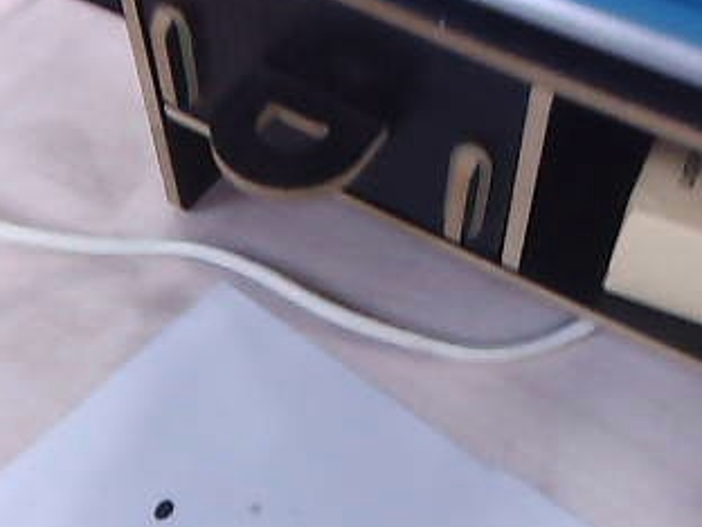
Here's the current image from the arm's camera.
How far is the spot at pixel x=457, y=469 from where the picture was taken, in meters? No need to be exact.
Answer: 0.26 meters
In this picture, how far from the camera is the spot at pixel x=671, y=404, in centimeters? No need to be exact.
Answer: 27 centimeters
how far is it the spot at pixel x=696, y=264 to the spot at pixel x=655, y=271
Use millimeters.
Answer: 10 millimeters
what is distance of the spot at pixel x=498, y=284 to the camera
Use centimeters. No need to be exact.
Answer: 30 centimeters
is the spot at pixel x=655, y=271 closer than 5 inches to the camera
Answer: No
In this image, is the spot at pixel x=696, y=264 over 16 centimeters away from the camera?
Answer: Yes
